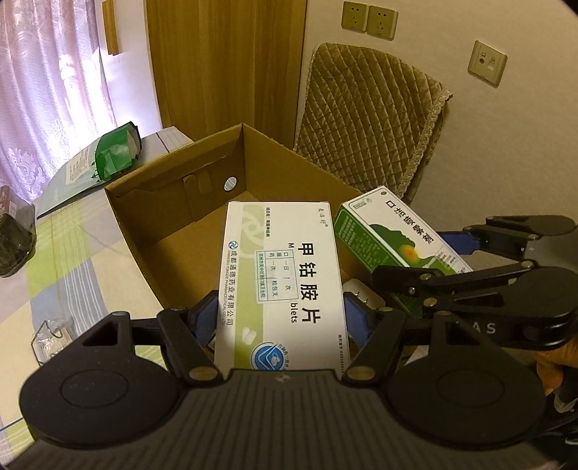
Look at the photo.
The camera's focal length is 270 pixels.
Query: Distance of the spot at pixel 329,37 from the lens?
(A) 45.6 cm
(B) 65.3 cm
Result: (B)
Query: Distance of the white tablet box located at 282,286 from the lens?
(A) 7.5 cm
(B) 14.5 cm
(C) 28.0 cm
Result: (B)
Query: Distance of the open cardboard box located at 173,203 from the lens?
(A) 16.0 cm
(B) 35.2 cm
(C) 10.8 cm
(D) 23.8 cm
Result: (B)
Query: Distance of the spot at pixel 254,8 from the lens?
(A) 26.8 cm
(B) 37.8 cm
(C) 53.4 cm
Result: (C)
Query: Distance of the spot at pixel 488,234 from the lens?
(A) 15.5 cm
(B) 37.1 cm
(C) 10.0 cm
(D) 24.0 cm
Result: (A)
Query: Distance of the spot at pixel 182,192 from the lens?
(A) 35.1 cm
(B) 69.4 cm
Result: (A)
